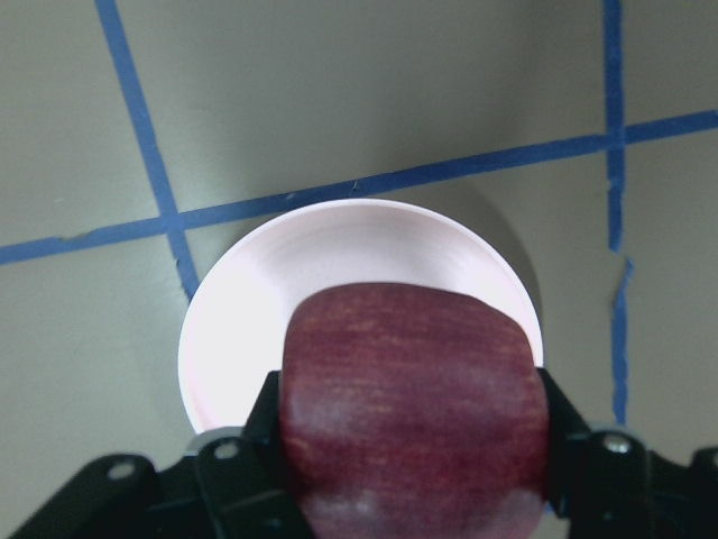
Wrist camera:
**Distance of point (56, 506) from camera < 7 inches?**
yes

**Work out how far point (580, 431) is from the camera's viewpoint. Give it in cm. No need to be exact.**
~11 centimeters

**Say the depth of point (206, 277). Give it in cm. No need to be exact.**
~27 centimeters

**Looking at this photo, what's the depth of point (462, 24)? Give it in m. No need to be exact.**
~0.26 meters

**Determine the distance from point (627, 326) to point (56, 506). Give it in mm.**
~301 millimeters

